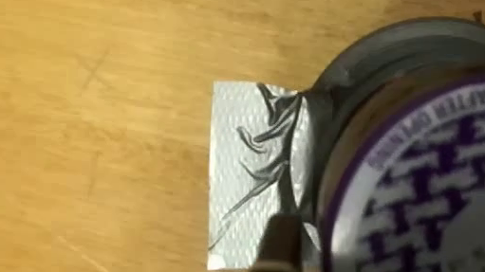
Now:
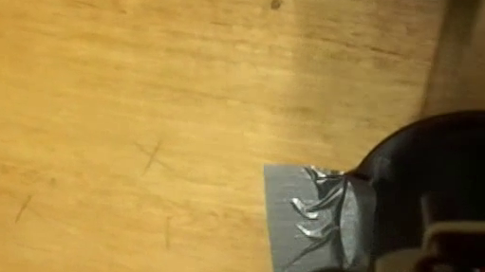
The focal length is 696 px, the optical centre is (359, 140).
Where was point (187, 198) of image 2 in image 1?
[123, 127]
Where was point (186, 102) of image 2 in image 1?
[141, 6]
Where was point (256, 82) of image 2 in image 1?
out of view
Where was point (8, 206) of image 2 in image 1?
out of view
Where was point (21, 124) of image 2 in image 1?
out of view
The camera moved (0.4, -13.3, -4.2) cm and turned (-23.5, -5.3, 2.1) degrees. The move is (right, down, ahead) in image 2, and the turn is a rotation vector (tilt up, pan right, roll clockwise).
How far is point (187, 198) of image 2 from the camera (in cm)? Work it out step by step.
In image 1: (123, 127)
Lens distortion: small
Corrected for the turn = (123, 127) rotated by (23.5, 5.3, -2.1) degrees = (169, -165)
Parallax in y = -165 - 198 = -363 px
Pixels from centre = -165 - 140 = -305 px
Depth = (focal length · move down - pixels from centre · move ahead) / parallax = (696 · (-13.3) - (-305) · (-4.2)) / (-363) = (-9256.8 - 1281) / (-363) = -10537.8 / (-363) = 29.0 cm
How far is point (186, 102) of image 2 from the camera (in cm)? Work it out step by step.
In image 1: (141, 6)
Lens distortion: small
Corrected for the turn = (141, 6) rotated by (23.5, 5.3, -2.1) degrees = (167, -318)
Parallax in y = -318 - 102 = -420 px
Pixels from centre = -318 - 140 = -458 px
Depth = (focal length · move down - pixels from centre · move ahead) / parallax = (696 · (-13.3) - (-458) · (-4.2)) / (-420) = (-9256.8 - 1923.6) / (-420) = -11180.4 / (-420) = 26.6 cm
